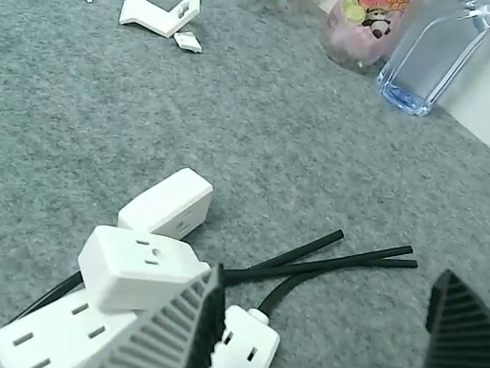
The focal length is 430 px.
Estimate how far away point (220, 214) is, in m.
0.213
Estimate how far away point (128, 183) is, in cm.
20.5
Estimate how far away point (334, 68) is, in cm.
33.5
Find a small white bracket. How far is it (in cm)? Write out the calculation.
Position in the image: (161, 14)
Edges: (118, 21), (199, 11)
Apparent span = √((199 − 118)² + (21 − 11)²) = 82 px
True span ≈ 5.1 cm
Depth = focal length × true span ÷ apparent span = 430 × 5.1 ÷ 82 = 26.7 cm
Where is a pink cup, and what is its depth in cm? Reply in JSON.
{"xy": [370, 4], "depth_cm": 31.5}
